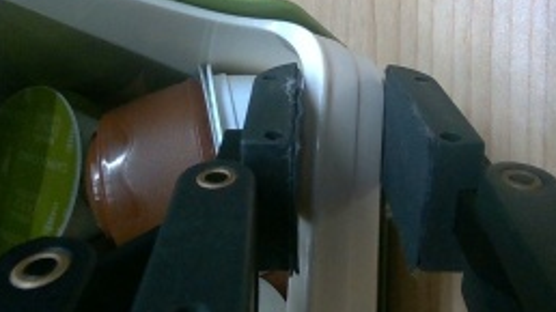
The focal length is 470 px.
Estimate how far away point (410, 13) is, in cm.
16.5
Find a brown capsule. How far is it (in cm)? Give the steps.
Location: (149, 162)
Endpoints: (87, 189), (210, 136)
Apparent size = √((210 - 87)² + (189 - 136)²) = 134 px
True size ≈ 3.0 cm
Distance = focal length × true size / apparent size = 470 × 3.0 / 134 = 10.5 cm
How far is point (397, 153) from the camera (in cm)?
8.8
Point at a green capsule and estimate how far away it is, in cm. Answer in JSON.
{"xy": [26, 171], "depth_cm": 11.6}
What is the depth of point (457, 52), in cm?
14.5
